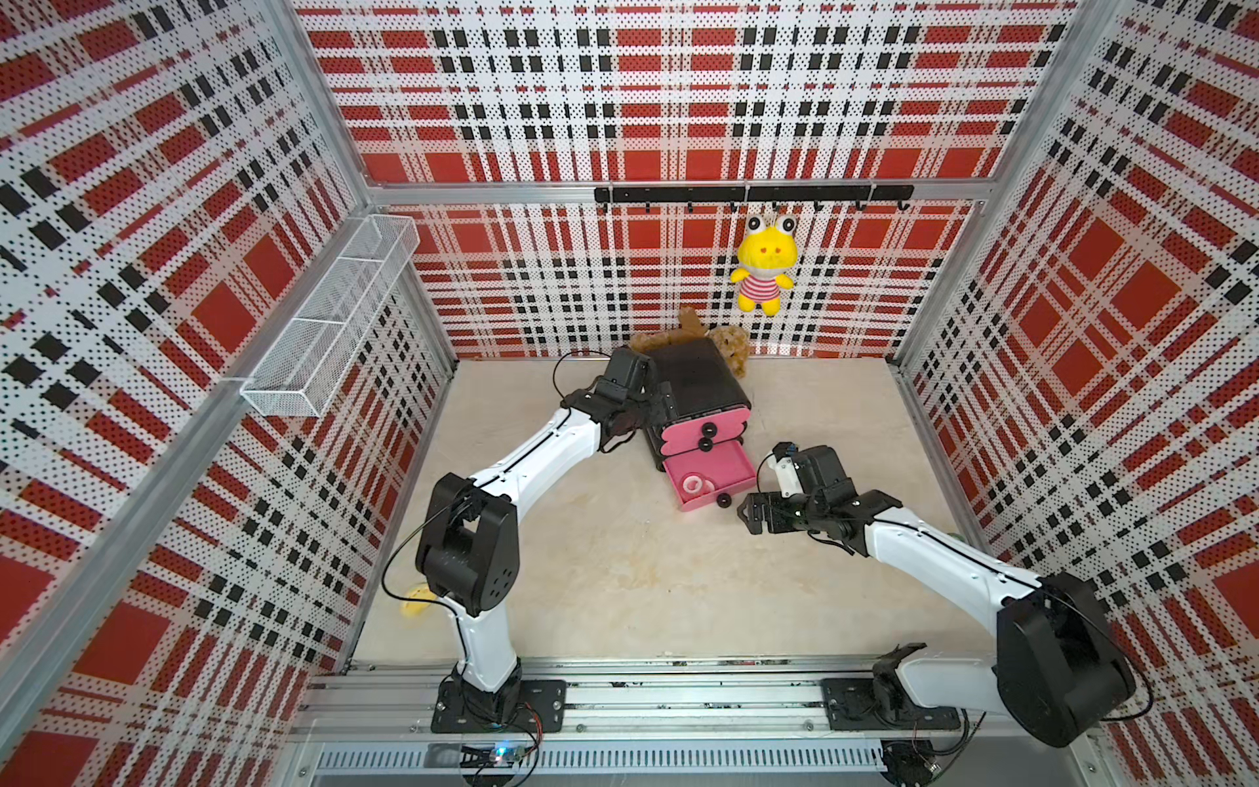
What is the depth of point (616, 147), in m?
0.870
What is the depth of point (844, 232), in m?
1.010
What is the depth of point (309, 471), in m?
0.780
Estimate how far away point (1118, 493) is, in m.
0.699
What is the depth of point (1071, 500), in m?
0.779
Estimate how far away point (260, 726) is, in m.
0.682
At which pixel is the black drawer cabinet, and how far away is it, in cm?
(701, 383), 97.1 cm
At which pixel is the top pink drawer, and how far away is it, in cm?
(733, 416), 90.6 cm
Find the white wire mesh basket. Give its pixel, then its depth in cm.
(299, 376), 69.7 cm
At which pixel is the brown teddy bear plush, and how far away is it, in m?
(736, 345), 1.158 m
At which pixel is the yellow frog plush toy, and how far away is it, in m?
(767, 250), 0.935 m
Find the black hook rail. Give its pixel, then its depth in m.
(690, 194), 0.903 m
